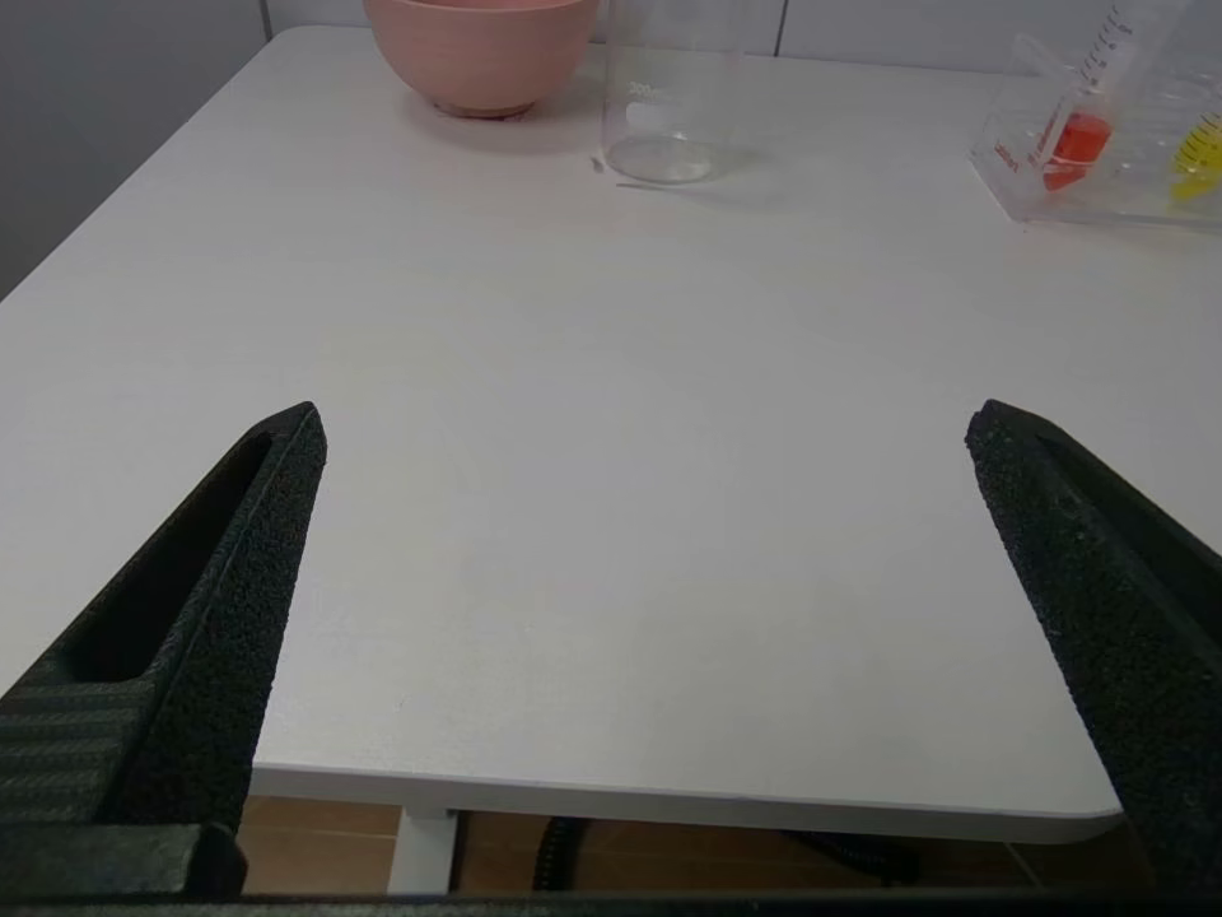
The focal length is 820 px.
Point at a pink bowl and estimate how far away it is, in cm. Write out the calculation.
Position in the image: (485, 55)
Endpoints: (386, 59), (579, 59)
Apparent span = 579 - 386 = 193 px
True span ≈ 11.5 cm
Distance from the camera = focal length * true span / apparent span = 820 * 11.5 / 193 = 48.9 cm
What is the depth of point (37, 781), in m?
0.064
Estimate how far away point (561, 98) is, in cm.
53.3
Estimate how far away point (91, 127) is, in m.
0.718
